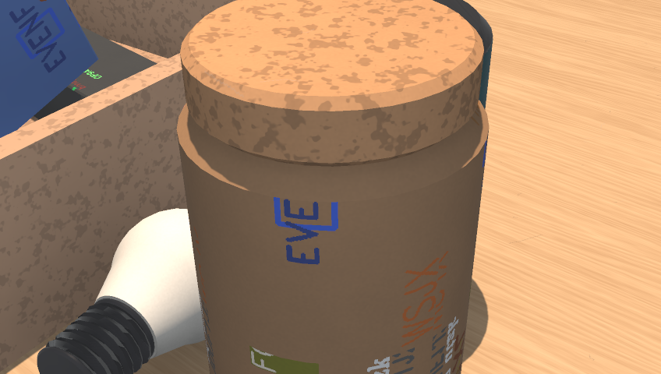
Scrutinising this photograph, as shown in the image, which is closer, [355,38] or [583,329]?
[355,38]

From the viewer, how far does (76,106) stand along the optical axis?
0.271 meters

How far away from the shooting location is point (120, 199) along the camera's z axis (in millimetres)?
291

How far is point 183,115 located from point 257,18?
1.08 inches

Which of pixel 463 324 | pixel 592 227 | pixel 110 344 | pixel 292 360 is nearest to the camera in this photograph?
pixel 292 360

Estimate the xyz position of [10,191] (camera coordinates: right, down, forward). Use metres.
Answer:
(-0.102, 0.001, 0.249)

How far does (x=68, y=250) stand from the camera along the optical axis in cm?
27.7

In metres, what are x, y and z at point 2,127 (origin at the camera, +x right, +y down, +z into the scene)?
(-0.125, -0.023, 0.298)

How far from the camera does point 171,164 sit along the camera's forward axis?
30.8cm

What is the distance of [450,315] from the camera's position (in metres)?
0.182

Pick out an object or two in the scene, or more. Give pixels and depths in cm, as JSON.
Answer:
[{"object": "bulb", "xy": [136, 305], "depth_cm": 24.4}]

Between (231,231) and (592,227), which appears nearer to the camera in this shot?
(231,231)

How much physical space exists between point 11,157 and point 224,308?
108 mm

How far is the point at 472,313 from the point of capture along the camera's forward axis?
29.1 cm

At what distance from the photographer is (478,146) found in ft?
0.540

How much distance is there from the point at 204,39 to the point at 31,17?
14.1 centimetres

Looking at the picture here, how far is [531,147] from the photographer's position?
39.2 centimetres

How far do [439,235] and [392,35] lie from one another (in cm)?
4.3
